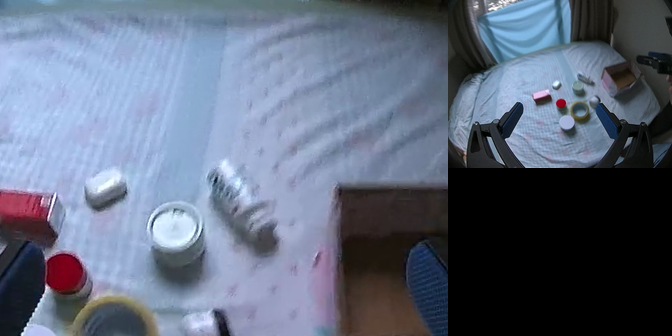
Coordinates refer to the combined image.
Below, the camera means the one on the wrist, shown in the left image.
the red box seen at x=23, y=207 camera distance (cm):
51.6
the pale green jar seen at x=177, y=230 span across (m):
0.065
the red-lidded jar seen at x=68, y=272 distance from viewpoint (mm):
453
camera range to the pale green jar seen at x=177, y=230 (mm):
489
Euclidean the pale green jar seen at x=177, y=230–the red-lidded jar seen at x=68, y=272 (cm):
14.0
